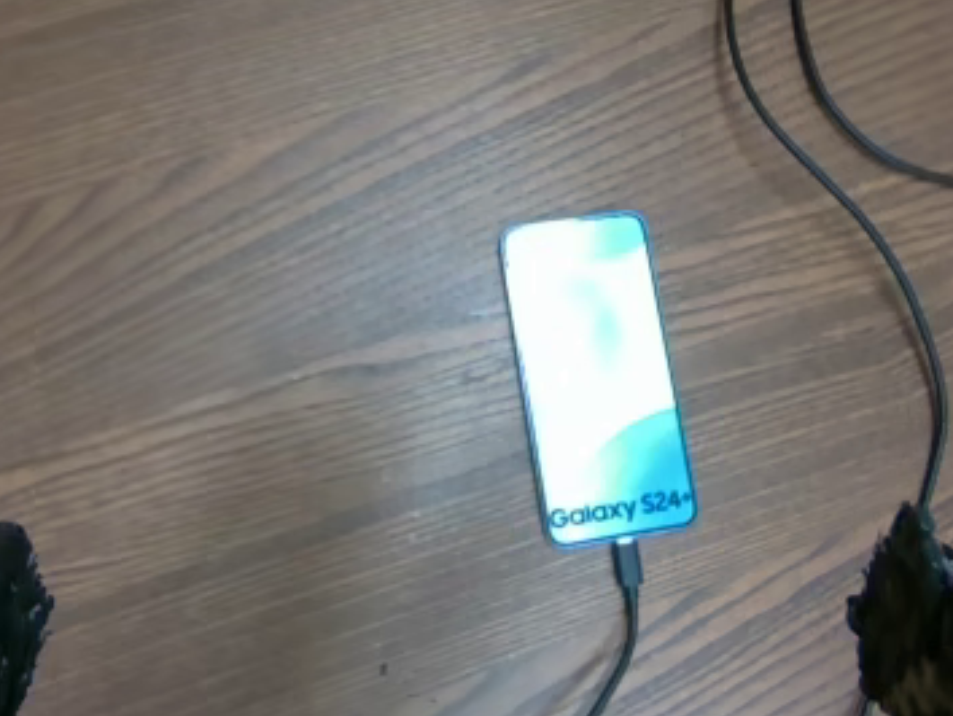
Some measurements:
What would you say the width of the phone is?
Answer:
about 7.5 centimetres
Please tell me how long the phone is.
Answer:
about 15.9 centimetres
